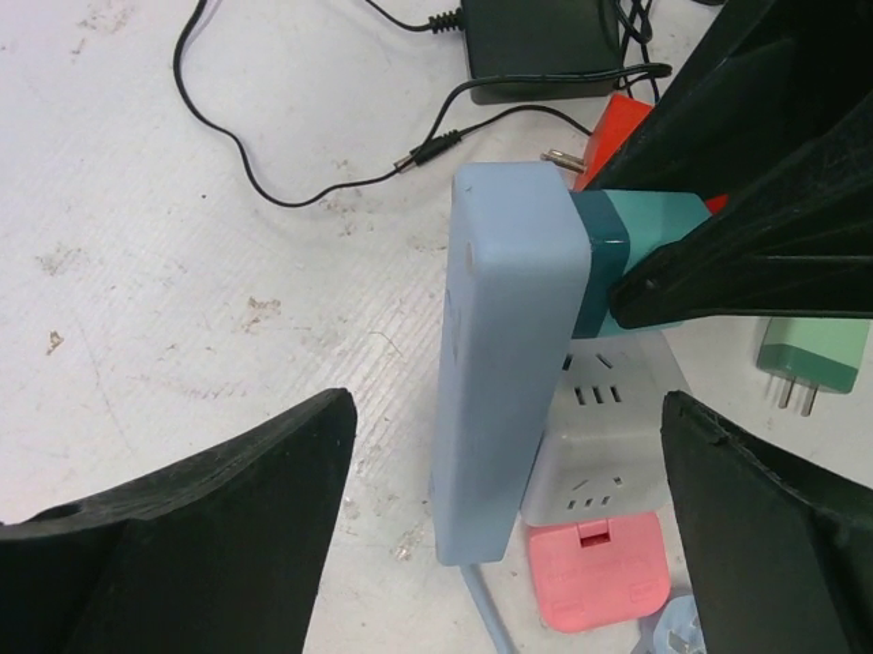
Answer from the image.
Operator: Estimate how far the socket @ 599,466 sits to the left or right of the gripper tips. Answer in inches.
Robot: The TCP must translate sideways to align with the socket @ 599,466, by 1.1 in right.
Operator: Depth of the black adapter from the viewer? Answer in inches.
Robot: The black adapter sits 10.6 in from the camera.
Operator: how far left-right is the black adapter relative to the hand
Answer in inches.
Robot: For the fingers to line up with the black adapter, the hand should shift 0.2 in right.
